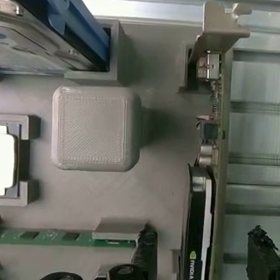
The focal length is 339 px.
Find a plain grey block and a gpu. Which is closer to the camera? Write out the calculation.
Plain grey block: at (98, 127), depth ≈ 11.2 cm
Gpu: at (197, 213), depth ≈ 18.0 cm
Depths: 11.2 < 18.0
Closer to the camera: plain grey block
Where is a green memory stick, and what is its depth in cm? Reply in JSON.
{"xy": [35, 234], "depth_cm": 24.0}
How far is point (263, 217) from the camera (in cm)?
26.6
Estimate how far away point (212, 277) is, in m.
0.19
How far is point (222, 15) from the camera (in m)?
0.13
